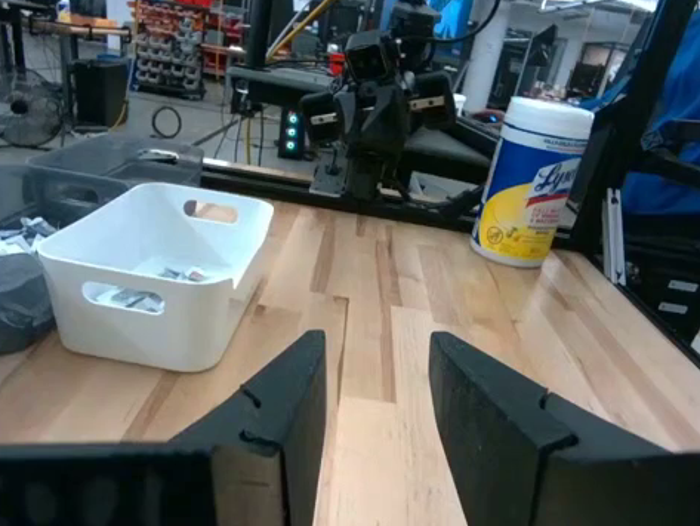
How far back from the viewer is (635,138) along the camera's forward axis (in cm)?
67.8

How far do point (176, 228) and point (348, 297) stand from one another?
193 mm

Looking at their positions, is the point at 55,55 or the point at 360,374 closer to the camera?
the point at 360,374

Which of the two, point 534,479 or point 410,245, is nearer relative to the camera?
point 534,479

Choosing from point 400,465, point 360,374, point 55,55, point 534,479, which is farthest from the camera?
point 55,55

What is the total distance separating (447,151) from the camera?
101.6 centimetres

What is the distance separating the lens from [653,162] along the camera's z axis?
704mm

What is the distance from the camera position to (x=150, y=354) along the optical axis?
0.343 m

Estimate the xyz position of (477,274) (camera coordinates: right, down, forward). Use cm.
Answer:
(15.9, 1.5, 60.5)

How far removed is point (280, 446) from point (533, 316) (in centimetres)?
51.7

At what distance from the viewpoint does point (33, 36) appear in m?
3.029

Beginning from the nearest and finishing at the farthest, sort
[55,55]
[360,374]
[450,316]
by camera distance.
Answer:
[360,374], [450,316], [55,55]

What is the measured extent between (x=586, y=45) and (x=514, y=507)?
424.7 cm

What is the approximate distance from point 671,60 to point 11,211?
0.804 meters

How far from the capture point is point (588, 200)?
72.0 cm

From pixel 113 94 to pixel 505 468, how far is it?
12.202 feet

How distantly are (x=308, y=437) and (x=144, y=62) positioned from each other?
4.453m

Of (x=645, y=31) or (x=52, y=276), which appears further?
(x=645, y=31)

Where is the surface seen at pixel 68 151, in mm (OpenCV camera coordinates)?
(-333, -131, 555)

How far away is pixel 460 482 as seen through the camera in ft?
0.285

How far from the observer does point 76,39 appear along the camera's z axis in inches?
125.03

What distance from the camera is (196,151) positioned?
0.725 metres

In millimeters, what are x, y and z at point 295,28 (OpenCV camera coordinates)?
(-125, -528, 1078)
